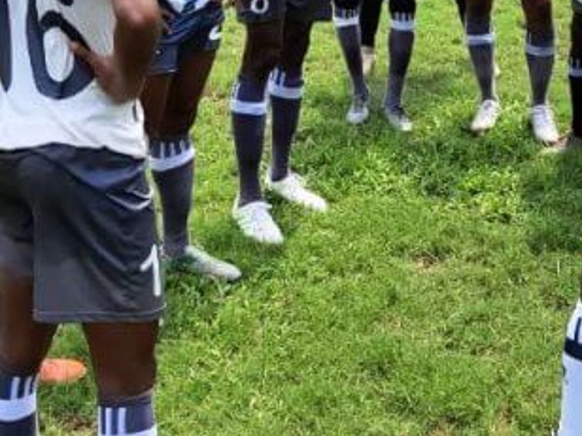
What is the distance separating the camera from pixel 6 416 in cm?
343

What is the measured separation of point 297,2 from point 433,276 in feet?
4.77

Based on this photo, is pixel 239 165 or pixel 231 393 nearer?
pixel 231 393

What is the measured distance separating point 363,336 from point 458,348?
36 cm

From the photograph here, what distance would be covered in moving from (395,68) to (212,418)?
326cm

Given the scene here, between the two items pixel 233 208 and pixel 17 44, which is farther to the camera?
pixel 233 208

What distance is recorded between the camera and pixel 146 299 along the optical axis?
315cm

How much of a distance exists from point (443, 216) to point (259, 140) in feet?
3.00

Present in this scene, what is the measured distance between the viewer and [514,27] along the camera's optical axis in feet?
28.7

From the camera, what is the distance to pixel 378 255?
5473mm

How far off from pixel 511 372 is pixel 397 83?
2.95m

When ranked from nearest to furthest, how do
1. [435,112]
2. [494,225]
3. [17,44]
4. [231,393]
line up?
[17,44] < [231,393] < [494,225] < [435,112]

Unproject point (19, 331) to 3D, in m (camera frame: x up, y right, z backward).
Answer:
(-0.28, -0.67, -3.33)

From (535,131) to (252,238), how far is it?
1906 mm

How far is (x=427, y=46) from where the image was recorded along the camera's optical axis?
8516 millimetres

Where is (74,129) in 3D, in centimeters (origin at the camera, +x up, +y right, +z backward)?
(21, -50, -302)

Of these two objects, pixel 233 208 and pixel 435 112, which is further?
pixel 435 112

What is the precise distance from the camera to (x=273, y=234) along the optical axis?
567 centimetres

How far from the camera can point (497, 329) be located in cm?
482

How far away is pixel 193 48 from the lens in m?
5.13

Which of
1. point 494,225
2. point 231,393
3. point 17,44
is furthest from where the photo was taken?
point 494,225

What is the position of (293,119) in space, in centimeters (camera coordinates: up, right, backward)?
(48, 2, -620)

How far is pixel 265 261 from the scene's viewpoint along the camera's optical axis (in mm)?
5491
